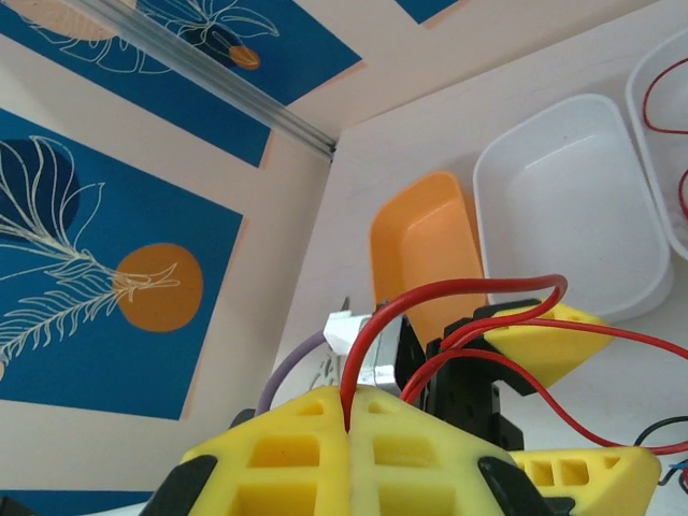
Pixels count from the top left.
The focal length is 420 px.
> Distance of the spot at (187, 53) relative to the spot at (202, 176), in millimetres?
229
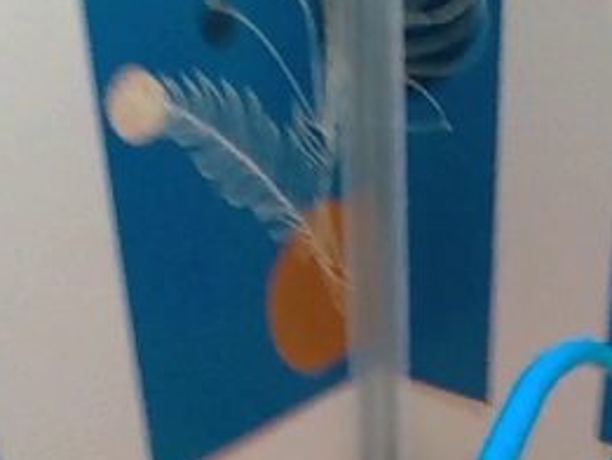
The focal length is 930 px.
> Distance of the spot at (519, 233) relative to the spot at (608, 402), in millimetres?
163
